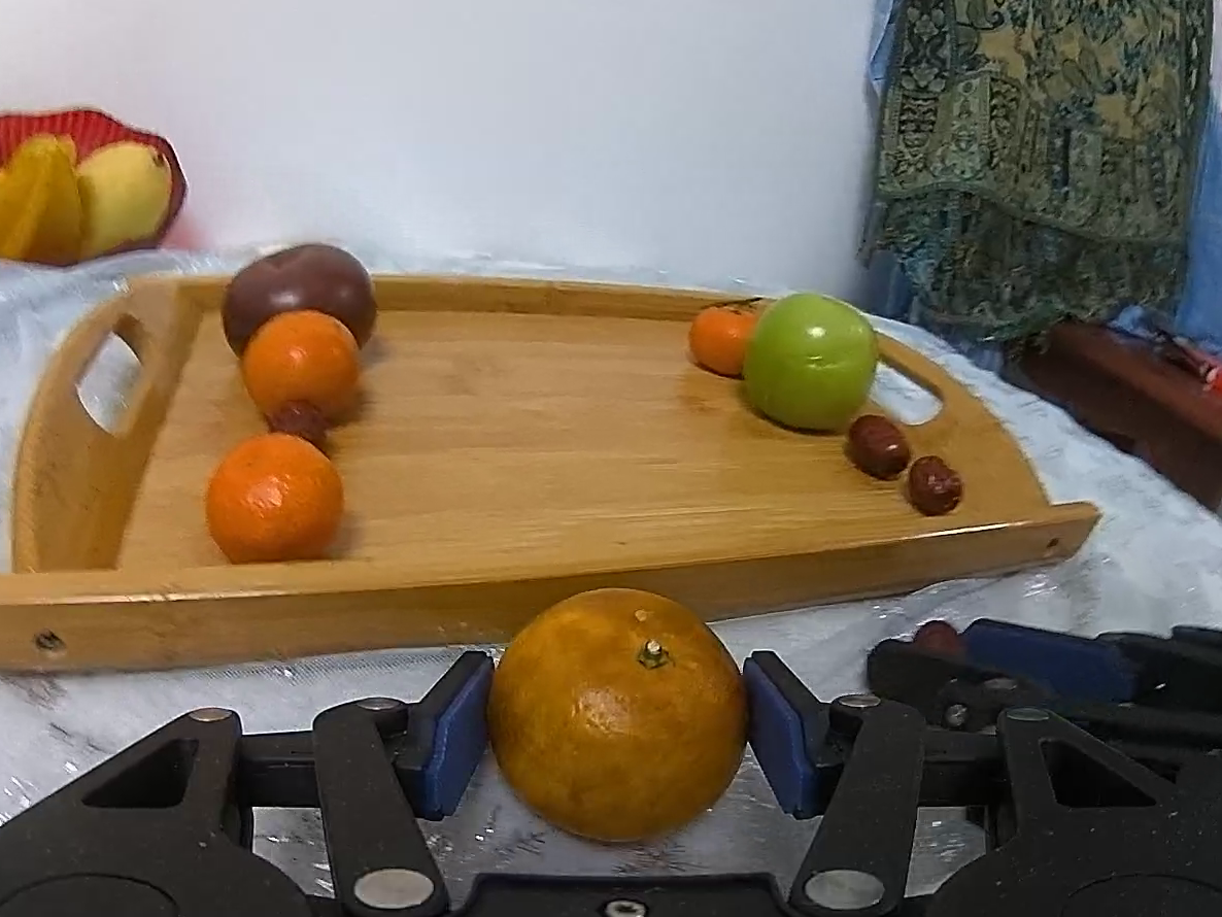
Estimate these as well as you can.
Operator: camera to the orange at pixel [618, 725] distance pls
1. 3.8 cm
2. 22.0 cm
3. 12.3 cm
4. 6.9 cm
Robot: 3
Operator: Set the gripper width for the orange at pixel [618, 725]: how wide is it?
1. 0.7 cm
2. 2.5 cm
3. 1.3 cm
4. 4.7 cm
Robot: 4
